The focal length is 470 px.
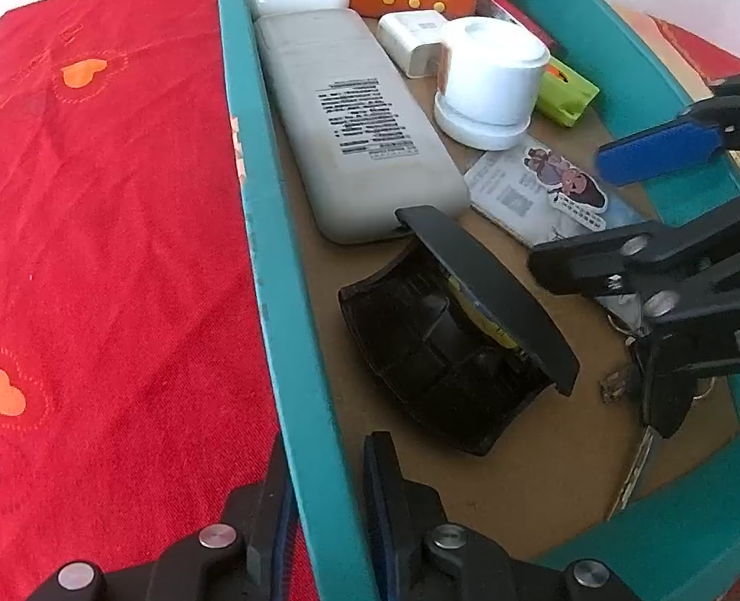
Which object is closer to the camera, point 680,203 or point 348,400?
point 348,400

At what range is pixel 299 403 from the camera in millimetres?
83

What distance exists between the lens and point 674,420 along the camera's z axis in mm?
138

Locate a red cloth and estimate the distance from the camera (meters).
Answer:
[68,288], 0.138 meters

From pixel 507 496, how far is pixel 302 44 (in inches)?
7.55

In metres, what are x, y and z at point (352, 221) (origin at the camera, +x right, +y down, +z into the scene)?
(-0.005, -0.025, 0.147)

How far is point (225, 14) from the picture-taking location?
13.1cm

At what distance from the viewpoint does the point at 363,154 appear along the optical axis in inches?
6.11

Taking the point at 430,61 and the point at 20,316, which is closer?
the point at 20,316

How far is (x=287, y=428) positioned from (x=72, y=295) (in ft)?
0.350

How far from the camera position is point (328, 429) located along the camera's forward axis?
0.081 metres

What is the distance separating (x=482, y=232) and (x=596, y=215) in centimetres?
5.4

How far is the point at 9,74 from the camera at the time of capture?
0.182 m

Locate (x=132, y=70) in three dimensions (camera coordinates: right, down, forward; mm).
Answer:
(-113, -115, 187)

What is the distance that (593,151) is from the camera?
203 mm

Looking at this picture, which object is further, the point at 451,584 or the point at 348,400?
the point at 348,400

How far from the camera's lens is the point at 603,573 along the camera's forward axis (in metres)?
0.065

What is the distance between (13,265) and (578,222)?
221mm
